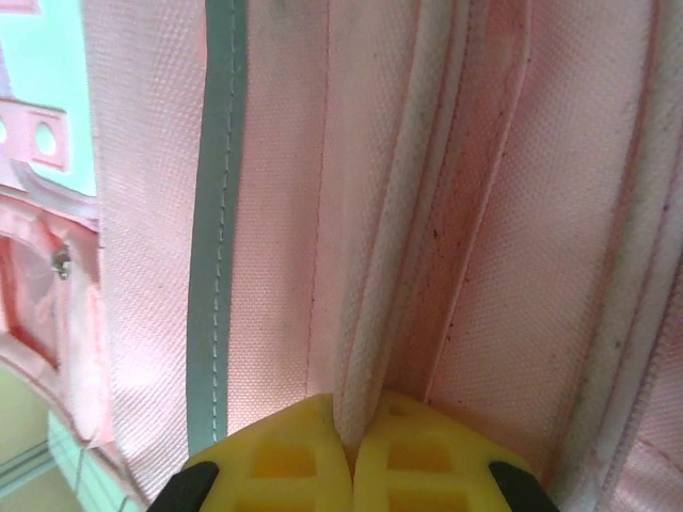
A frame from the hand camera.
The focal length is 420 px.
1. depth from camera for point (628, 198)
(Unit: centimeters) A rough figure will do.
6
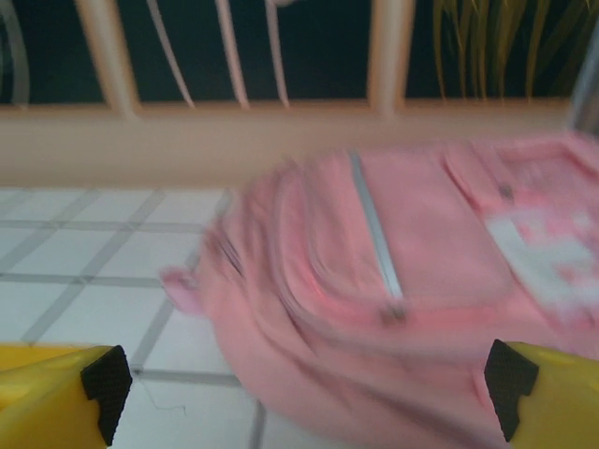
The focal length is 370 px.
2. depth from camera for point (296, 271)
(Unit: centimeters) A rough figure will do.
27
